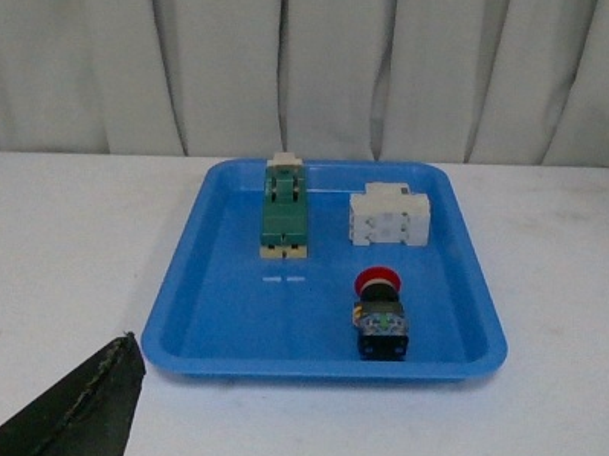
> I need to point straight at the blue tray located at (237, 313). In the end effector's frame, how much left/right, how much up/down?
79 millimeters to the left, 255 millimeters down
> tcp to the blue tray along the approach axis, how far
Around 321 millimeters
